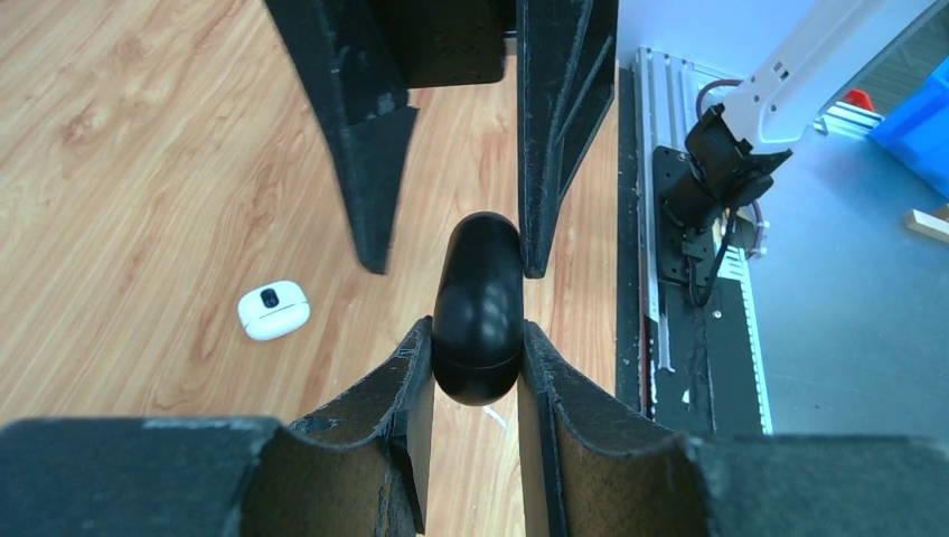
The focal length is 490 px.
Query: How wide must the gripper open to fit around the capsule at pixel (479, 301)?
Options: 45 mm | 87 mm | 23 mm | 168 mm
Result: 23 mm
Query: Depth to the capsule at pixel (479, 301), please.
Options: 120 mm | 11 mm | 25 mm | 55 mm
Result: 120 mm
